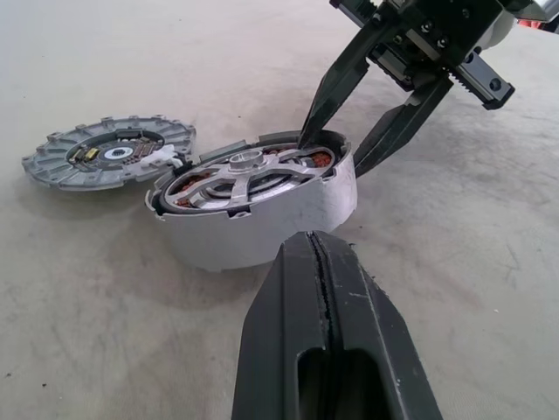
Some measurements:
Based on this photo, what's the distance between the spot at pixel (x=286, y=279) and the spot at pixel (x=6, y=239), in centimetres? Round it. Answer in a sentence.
The direct distance between the spot at pixel (x=286, y=279) and the spot at pixel (x=6, y=239) works out to 16 cm.
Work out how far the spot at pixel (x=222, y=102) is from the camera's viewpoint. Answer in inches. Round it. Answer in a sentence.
The distance between the lens and the spot at pixel (x=222, y=102) is 10 in.
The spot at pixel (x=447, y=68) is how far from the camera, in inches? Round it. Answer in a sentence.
The spot at pixel (x=447, y=68) lies at roughly 7 in from the camera.
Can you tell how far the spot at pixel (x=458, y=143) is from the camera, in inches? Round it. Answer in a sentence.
The range from the camera to the spot at pixel (x=458, y=143) is 10 in.
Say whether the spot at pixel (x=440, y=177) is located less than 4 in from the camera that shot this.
no
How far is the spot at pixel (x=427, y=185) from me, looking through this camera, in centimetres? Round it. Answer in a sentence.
The estimated depth of the spot at pixel (x=427, y=185) from the camera is 21 cm.
